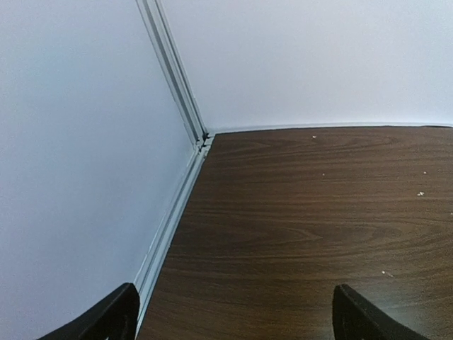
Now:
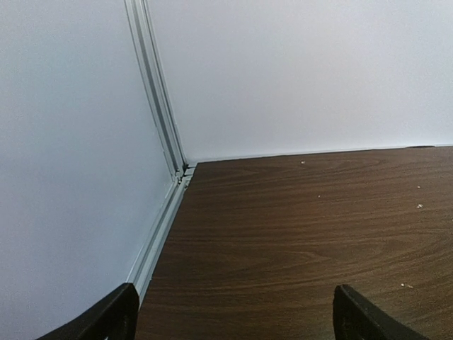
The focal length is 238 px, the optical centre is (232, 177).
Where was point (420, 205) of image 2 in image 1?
[421, 193]
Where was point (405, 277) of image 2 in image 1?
[388, 265]
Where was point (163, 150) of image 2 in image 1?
[182, 123]
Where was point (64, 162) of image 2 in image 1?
[90, 156]
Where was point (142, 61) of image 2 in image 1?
[156, 42]
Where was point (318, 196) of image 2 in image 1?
[323, 174]
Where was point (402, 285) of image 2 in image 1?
[383, 272]
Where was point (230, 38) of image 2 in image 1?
[240, 15]
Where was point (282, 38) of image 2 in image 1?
[293, 13]
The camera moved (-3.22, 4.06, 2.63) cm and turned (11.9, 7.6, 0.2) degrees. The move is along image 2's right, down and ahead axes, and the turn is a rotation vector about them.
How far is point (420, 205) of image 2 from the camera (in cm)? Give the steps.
Same point in image 1: (421, 193)
Lens distortion: too large to triangulate
Depth ≈ 26.6 cm
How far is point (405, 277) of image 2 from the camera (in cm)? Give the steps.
Same point in image 1: (388, 265)
Lens distortion: too large to triangulate
Depth ≈ 19.0 cm
